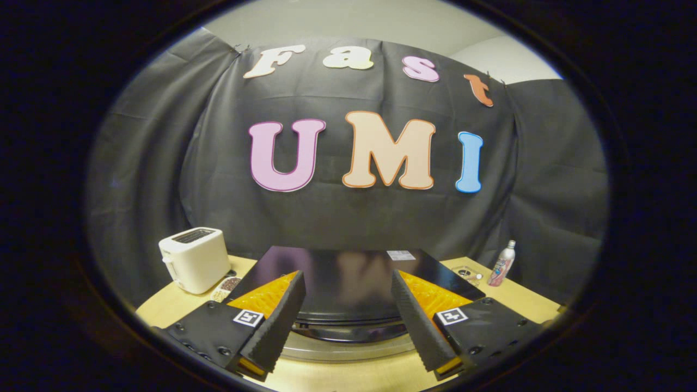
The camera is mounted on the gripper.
Please report the distance between the lens and the spot at (322, 89). Give it in centimeters. Answer: 55.9 centimetres.
In this picture, how far from the camera is the spot at (473, 157) in centimeters? Answer: 63.7 centimetres.
depth from camera for the spot at (250, 134)
Give it in centimeters. Answer: 56.1 centimetres.
How far is the spot at (284, 198) from me, looking through this camera in centimeters? Answer: 60.5 centimetres.
Calculate the distance from the spot at (284, 198) to the spot at (263, 247). Give it in centimeters. Answer: 24.5 centimetres.
What's the distance from my viewpoint to the spot at (271, 89) in centimeters? Answer: 54.0 centimetres.
How far from the camera would you say the spot at (377, 172) is in centimeters? Answer: 61.4 centimetres.
More than 48 centimetres between the camera and the spot at (263, 247)? Answer: Yes.
